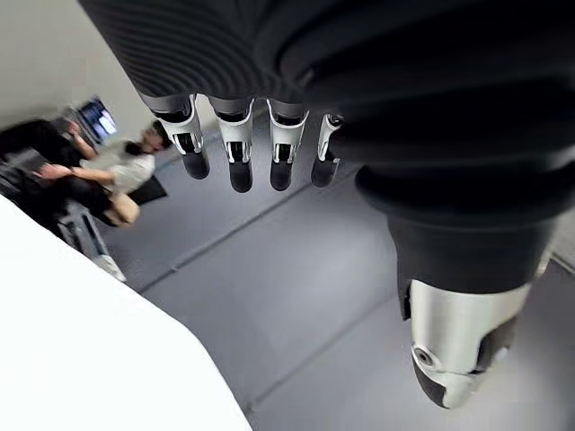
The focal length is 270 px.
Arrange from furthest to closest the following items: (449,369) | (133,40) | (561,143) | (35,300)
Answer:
(35,300) > (449,369) > (133,40) > (561,143)

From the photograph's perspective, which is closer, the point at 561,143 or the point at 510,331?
the point at 561,143

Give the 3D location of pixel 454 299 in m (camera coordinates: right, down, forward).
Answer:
(0.043, 0.021, 0.074)

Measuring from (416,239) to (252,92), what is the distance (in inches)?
2.60

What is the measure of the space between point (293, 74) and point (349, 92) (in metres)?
0.01

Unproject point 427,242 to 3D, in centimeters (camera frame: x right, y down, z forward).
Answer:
(3.2, 0.5, 6.6)

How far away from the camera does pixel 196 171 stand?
0.598 ft

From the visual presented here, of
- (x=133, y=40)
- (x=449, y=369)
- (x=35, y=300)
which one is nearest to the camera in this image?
(x=133, y=40)

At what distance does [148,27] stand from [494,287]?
0.333ft

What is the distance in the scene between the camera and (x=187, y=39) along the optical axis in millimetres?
67

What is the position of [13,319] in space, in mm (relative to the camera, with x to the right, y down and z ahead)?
(-174, 59, 165)

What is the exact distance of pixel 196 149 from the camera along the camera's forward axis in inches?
6.40

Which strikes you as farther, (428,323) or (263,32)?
(428,323)

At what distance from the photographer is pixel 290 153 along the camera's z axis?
0.18 m

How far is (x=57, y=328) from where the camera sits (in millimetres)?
184

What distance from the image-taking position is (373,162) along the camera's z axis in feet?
0.21

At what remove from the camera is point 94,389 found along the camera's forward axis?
0.17m

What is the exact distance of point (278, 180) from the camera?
215 mm

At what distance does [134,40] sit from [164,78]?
1.5 centimetres

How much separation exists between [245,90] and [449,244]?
0.237 ft

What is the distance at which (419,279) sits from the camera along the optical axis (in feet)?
0.26

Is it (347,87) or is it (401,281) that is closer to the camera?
(347,87)
